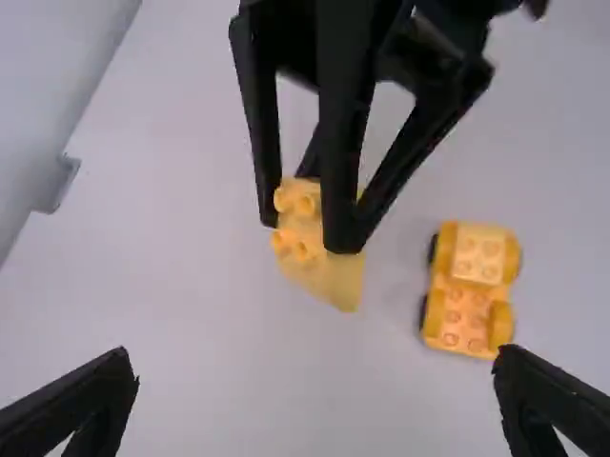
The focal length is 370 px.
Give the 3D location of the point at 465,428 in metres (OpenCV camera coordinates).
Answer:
(0.107, 0.138, 0.259)

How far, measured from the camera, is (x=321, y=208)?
12.0 centimetres

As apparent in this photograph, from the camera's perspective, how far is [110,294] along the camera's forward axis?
343 mm

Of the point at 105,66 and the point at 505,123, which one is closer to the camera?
the point at 505,123

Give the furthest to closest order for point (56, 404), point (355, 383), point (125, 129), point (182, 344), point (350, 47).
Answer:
point (125, 129)
point (182, 344)
point (355, 383)
point (350, 47)
point (56, 404)

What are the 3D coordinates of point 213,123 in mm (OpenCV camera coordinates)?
(-103, -112, 380)

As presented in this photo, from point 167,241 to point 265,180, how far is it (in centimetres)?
23.9

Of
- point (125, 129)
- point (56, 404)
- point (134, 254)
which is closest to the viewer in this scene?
point (56, 404)

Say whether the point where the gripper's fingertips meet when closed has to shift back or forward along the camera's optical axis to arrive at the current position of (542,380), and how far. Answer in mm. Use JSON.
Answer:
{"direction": "back", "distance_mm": 20}

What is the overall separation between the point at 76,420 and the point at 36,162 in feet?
1.434

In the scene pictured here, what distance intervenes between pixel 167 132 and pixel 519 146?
338 millimetres

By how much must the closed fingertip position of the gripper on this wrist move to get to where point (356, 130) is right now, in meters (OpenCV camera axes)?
(0.012, -0.064, 0.013)

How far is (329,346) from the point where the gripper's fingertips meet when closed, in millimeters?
206

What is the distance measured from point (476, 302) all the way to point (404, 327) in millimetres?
56

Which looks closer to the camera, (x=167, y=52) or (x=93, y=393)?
(x=93, y=393)

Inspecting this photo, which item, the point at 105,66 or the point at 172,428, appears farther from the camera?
the point at 105,66

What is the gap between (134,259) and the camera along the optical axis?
34.9 cm

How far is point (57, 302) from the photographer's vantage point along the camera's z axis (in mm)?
351

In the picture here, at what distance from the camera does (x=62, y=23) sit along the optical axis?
396mm

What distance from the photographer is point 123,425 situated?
9.1cm

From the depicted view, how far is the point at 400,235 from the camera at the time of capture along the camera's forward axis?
309mm

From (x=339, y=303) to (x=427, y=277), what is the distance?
0.588 ft

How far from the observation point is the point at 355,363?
0.936 feet

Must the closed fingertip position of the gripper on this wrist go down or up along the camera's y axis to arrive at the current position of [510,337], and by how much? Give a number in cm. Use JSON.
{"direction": "down", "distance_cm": 3.6}

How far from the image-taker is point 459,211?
1.003 ft

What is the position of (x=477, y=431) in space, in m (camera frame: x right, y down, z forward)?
(0.115, 0.139, 0.257)

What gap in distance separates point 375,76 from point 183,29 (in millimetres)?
418
